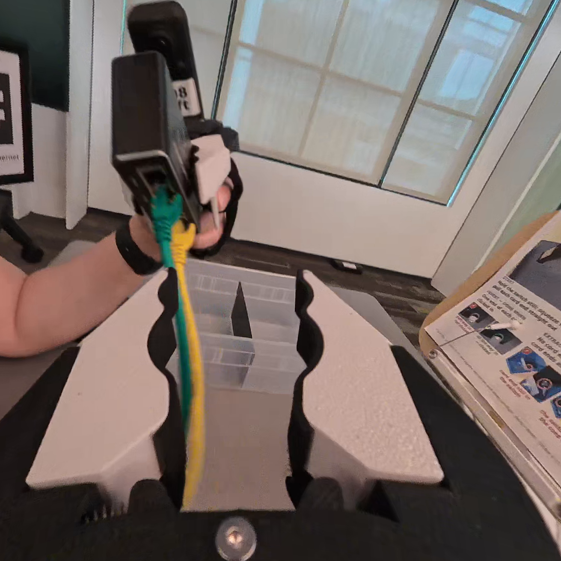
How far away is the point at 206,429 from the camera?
0.408 meters

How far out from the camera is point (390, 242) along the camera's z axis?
3468 millimetres

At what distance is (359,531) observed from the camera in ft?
0.167

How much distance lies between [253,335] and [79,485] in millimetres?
564

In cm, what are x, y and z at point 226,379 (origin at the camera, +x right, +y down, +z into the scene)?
(-7.6, 14.0, 47.1)

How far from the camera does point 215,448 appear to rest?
0.390m

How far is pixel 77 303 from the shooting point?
1.270ft

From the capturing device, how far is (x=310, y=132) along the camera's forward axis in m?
2.946

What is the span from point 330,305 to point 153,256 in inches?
11.61

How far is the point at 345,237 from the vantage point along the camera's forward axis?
3352 millimetres

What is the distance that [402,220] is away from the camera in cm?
339.1

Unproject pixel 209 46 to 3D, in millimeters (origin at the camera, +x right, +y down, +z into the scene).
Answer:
(-523, -1681, 2541)

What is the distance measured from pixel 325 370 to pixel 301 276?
0.049 metres

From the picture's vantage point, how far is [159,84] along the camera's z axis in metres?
0.168

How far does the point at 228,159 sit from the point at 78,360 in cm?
18.8

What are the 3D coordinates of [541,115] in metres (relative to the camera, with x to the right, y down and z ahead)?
(2.003, -1.269, 3.010)
